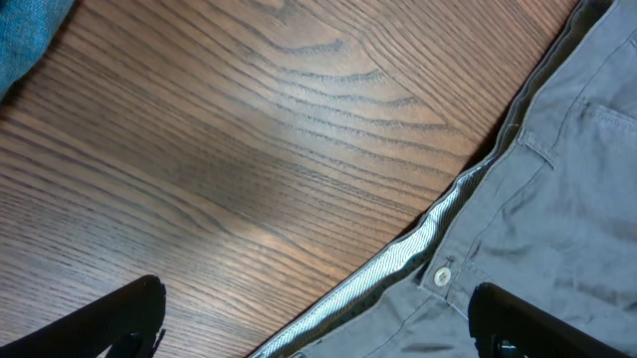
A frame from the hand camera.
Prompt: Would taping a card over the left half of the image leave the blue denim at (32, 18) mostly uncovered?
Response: No

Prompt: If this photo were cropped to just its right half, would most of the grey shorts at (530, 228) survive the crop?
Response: Yes

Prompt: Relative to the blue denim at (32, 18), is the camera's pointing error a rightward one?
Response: Yes

